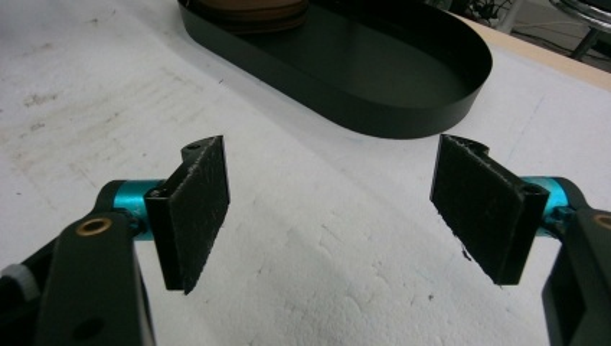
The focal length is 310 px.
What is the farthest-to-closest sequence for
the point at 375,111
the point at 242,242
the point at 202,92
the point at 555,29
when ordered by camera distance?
the point at 555,29 → the point at 202,92 → the point at 375,111 → the point at 242,242

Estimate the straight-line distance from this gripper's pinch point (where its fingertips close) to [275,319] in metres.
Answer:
0.07

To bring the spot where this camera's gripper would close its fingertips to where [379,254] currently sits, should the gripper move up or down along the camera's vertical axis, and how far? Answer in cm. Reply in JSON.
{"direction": "down", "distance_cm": 3.8}

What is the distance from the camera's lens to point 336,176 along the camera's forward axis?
0.655ft

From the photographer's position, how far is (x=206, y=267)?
16.1cm

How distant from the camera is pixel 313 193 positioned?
0.626 feet

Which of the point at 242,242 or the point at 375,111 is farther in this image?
the point at 375,111

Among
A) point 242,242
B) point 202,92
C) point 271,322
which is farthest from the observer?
point 202,92

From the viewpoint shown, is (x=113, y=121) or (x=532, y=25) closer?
(x=113, y=121)

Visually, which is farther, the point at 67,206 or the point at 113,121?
the point at 113,121

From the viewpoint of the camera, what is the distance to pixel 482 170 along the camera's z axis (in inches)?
3.33

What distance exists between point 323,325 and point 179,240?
97mm

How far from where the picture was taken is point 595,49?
1471mm

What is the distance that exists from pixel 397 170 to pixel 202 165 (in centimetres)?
14.4

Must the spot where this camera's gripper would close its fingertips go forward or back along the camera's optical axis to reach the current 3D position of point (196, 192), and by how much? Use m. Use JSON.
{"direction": "back", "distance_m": 0.025}

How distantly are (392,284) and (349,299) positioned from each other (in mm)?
24

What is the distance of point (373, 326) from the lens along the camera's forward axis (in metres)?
0.15

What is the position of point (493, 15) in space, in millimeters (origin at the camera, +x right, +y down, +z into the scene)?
(986, -824, 1625)

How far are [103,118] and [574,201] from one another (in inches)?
10.25

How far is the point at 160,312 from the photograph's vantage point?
14.7 cm

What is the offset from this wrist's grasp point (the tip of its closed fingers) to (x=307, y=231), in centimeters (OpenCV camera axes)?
(-0.7, 2.6, 6.3)

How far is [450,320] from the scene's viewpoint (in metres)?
0.15

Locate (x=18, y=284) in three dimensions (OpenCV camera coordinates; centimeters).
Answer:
(-5.8, 2.3, 6.3)

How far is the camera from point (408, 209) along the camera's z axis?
187mm

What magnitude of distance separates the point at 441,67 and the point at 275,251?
0.724ft

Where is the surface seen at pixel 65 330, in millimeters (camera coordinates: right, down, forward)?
(-36, 24, 47)

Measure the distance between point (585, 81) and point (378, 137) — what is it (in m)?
0.23
